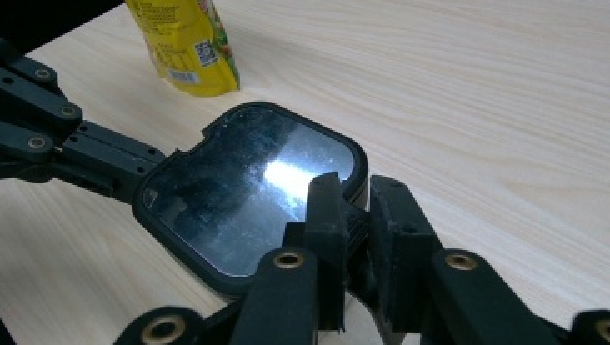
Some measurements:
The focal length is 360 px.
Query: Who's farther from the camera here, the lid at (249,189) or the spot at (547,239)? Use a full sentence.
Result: Of the lid at (249,189) and the spot at (547,239), the camera is farther from the spot at (547,239).
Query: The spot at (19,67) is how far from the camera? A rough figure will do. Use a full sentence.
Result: From the viewpoint of this photo, the spot at (19,67) is 16 cm away.
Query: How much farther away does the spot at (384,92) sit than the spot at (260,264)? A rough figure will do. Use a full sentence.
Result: The spot at (384,92) is more remote from the camera than the spot at (260,264) by 22 cm.
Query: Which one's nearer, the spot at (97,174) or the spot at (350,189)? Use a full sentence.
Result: From the camera's viewpoint, the closer of the spot at (97,174) and the spot at (350,189) is the spot at (350,189).
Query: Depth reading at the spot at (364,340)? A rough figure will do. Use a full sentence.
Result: In camera coordinates, the spot at (364,340) has a depth of 18 cm.
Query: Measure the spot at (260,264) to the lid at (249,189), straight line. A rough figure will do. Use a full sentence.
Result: Going straight from the spot at (260,264) to the lid at (249,189) covers 5 cm.
